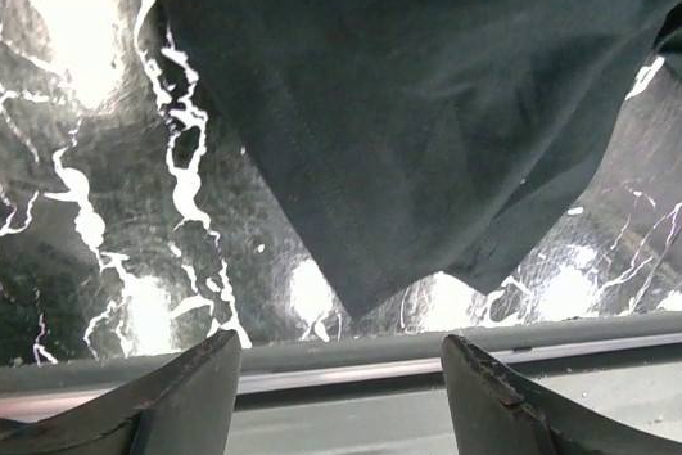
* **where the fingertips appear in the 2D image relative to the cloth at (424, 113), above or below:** Below
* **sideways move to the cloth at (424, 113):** Right: 2.7 centimeters
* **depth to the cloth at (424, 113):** 16.2 centimeters
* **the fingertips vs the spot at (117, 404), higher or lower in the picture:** Higher
